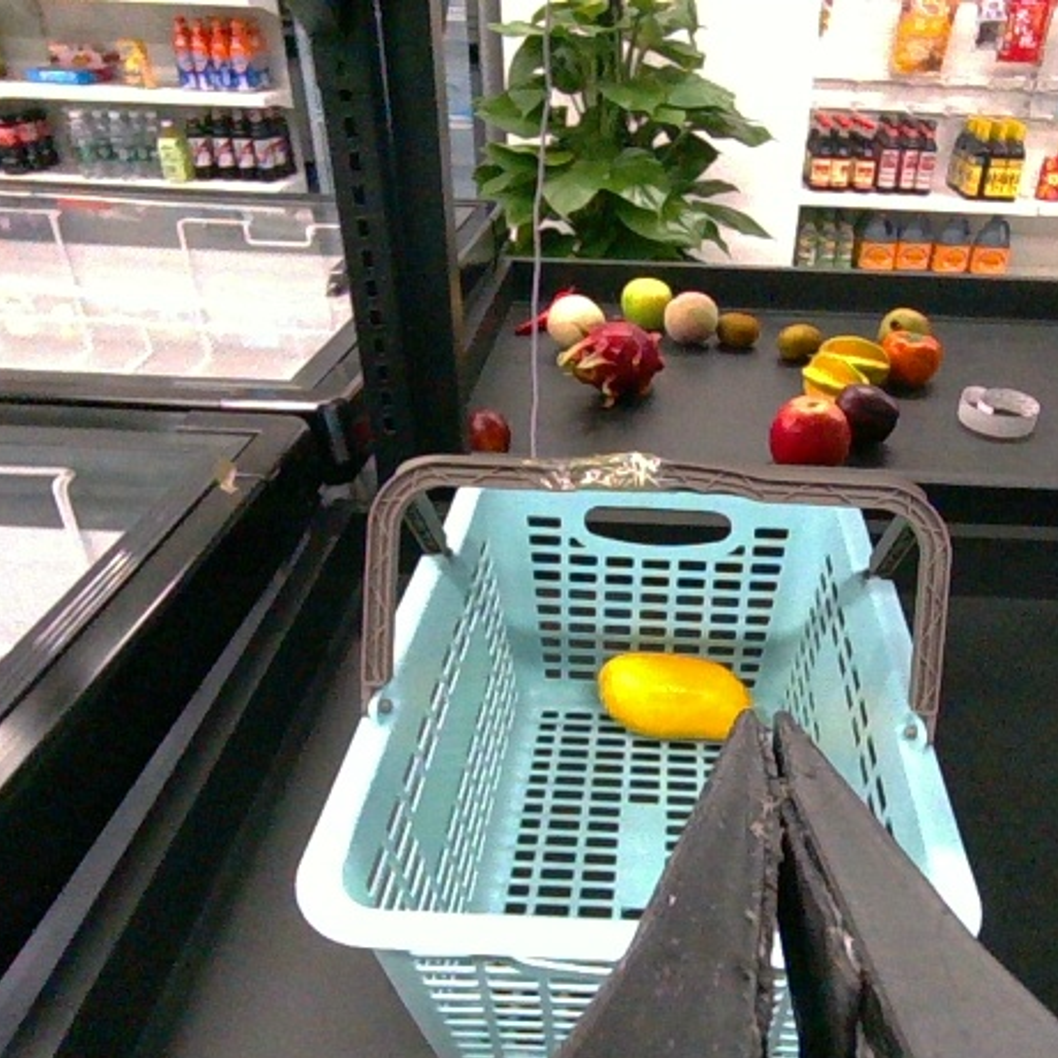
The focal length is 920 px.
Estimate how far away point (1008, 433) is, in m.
1.250
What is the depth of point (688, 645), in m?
0.751
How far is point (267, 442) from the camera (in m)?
0.807
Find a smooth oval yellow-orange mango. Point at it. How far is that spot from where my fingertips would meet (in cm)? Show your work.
Where the fingertips would meet: pixel (755, 731), depth ~ 10.2 cm
Smooth oval yellow-orange mango: pixel (672, 695), depth ~ 70.1 cm
Ahead = object depth - fingertip depth = 70.1 - 10.2 = 59.9 cm
Right of the fingertips ~ -0.2 cm
Down from the fingertips ~ 8.1 cm
Straight-line distance = sqrt(ahead**2 + right**2 + down**2) = sqrt(59.9**2 + (-0.2)**2 + 8.1**2) = 60.4 cm
